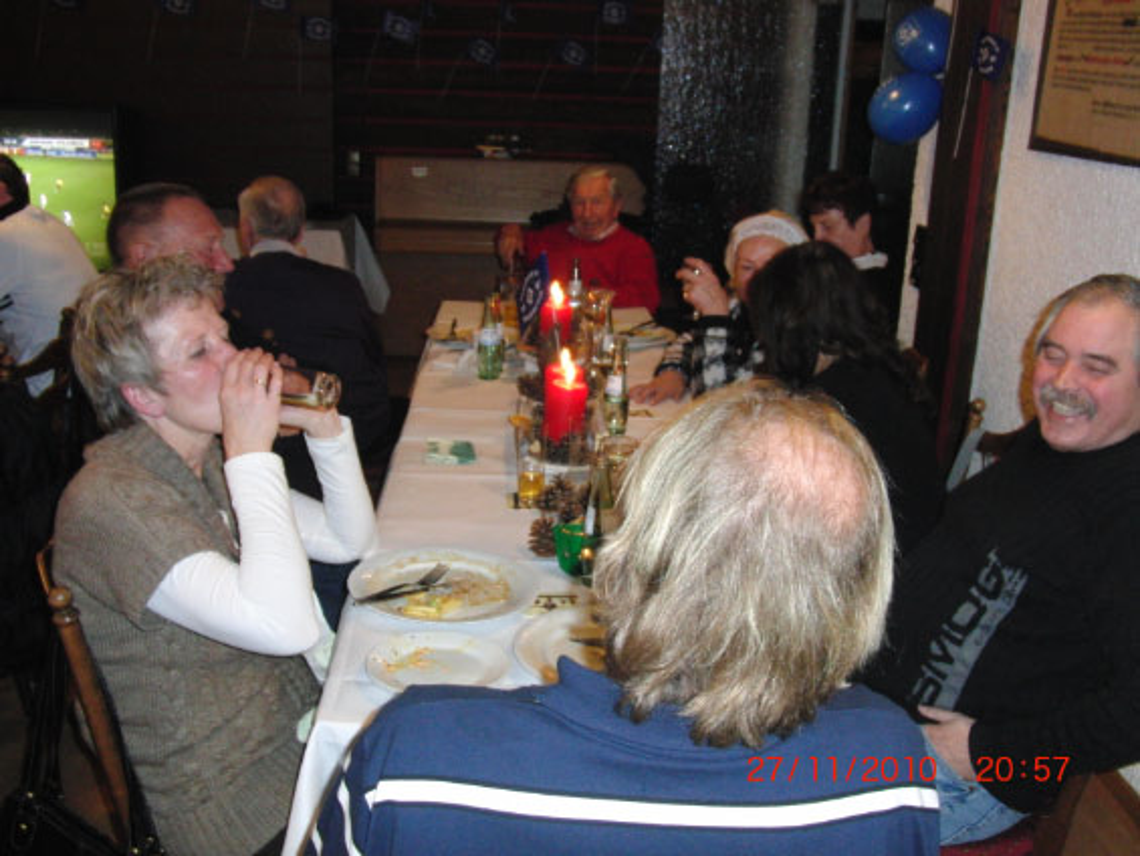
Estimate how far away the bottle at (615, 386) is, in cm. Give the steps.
Edge pixels: (616, 337), (615, 436)
True size ≈ 20.4 cm
Size in the image = sqrt((616 - 615)^2 + (436 - 337)^2) = 99 px
Focal length ≈ 1220 px
Depth = focal length * true size / size in the image = 1220 * 20.4 / 99 = 251.4 cm
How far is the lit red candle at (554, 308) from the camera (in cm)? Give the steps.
Edge pixels: (554, 280), (548, 334)
True size ≈ 14.2 cm
Size in the image = sqrt((554 - 548)^2 + (334 - 280)^2) = 54 px
Depth = focal length * true size / size in the image = 1220 * 14.2 / 54 = 320.8 cm
